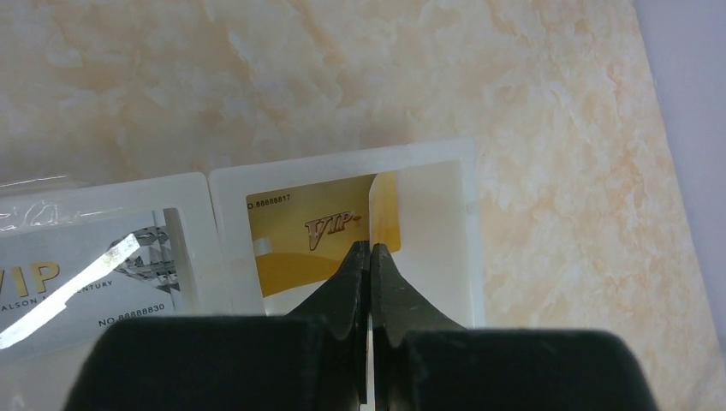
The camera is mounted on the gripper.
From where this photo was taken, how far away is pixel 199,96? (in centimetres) 18.9 centimetres from the camera.
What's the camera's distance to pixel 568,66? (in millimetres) That's 330 millimetres.
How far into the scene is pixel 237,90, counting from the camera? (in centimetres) 19.7 centimetres from the camera.
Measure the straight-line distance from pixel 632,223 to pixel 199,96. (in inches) My estimate is 17.6 inches.
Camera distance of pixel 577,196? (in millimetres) I'd say 355 millimetres.
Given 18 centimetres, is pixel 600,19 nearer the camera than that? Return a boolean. false
